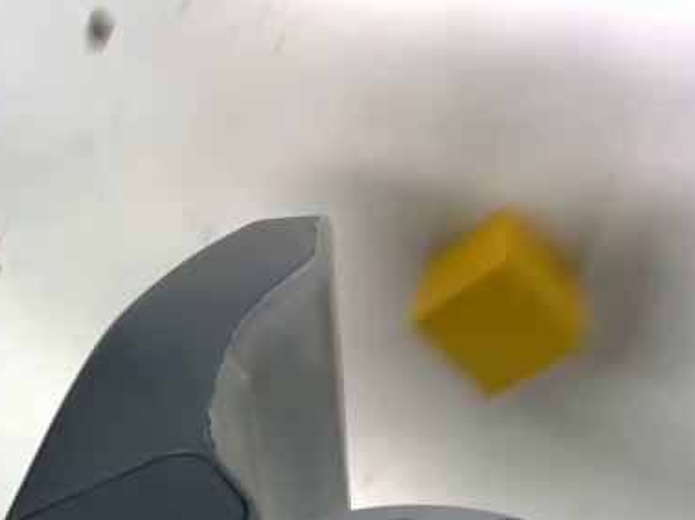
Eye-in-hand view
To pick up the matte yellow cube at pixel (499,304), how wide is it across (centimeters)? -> about 5.3 cm
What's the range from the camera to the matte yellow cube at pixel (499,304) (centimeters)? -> about 22.9 cm
